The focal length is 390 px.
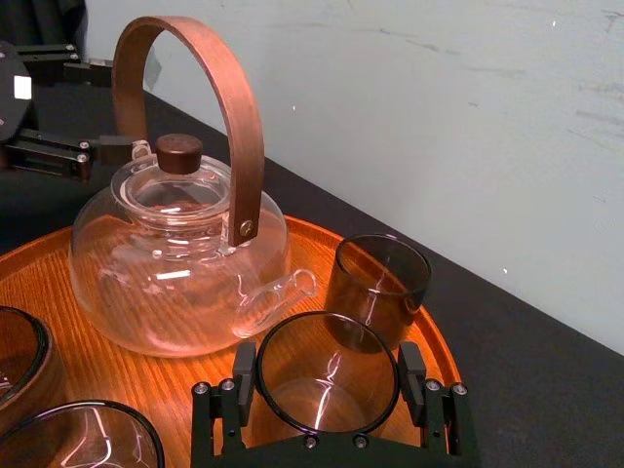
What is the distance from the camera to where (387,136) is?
40.5 cm

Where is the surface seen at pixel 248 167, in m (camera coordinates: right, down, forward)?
(-0.032, -0.035, 0.187)

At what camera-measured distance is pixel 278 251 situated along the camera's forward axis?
247 millimetres

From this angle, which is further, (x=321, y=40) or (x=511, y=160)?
(x=321, y=40)

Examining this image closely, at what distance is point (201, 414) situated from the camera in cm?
14.3

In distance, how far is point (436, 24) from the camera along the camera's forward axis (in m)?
0.335

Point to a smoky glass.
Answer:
(327, 374)

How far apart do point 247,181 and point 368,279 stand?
144 millimetres

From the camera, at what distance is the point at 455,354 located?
0.288 meters

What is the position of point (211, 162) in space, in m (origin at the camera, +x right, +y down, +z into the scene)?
(-0.070, -0.053, 0.259)

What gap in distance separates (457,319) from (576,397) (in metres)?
0.095

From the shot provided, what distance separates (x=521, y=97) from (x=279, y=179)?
0.277 metres

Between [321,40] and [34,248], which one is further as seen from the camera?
[321,40]

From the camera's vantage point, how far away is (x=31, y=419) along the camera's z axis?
15.3 centimetres

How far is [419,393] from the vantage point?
0.154 metres

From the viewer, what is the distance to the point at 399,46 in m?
0.364

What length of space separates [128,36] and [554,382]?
35.8 cm

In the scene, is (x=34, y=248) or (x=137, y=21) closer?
(x=137, y=21)
